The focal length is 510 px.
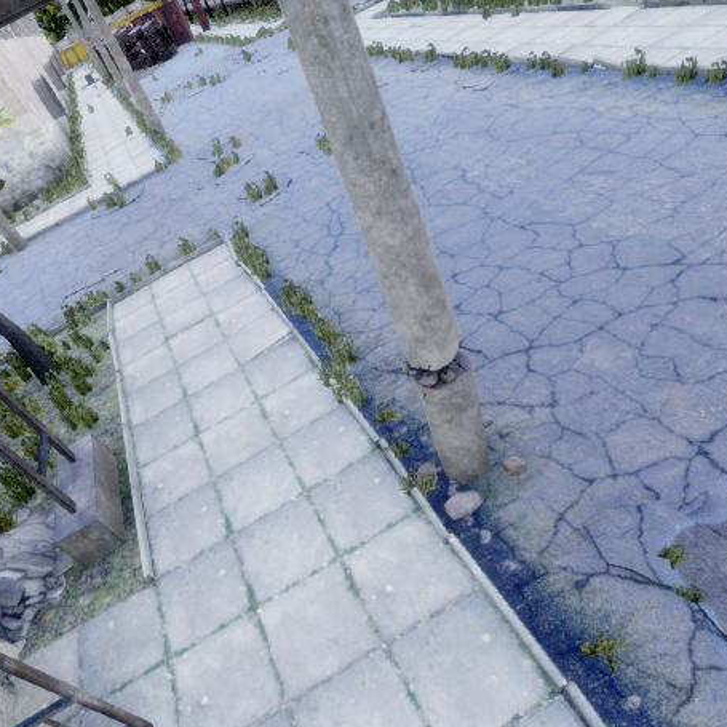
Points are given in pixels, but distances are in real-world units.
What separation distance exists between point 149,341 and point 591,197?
8095 millimetres

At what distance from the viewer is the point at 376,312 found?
320 inches

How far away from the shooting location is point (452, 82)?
1505 centimetres

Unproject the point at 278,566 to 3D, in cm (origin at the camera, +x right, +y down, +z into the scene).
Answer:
(-92, 217, 523)

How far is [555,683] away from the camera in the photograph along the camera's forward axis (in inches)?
148

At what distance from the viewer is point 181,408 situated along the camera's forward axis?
7.80 meters

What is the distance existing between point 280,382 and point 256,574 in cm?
304

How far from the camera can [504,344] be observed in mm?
6780

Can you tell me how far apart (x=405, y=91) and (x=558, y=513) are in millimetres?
14382

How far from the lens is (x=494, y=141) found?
448 inches

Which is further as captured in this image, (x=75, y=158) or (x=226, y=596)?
(x=75, y=158)

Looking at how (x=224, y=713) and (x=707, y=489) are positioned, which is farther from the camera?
(x=707, y=489)

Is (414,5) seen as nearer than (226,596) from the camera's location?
No

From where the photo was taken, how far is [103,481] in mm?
6416

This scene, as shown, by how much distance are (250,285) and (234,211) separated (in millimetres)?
3991

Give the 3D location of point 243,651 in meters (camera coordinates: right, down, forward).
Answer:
(-1.17, 2.79, 4.63)

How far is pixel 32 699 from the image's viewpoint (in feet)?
15.8

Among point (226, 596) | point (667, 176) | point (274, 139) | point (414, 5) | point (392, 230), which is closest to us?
point (392, 230)

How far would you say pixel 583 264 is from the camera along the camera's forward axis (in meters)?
7.50

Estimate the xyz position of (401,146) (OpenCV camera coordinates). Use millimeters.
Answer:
(829, -5119, 12857)

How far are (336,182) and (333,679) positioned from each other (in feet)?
35.5

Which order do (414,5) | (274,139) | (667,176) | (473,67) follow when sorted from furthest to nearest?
(414,5) > (274,139) > (473,67) > (667,176)

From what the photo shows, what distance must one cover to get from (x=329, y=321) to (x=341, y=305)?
63cm
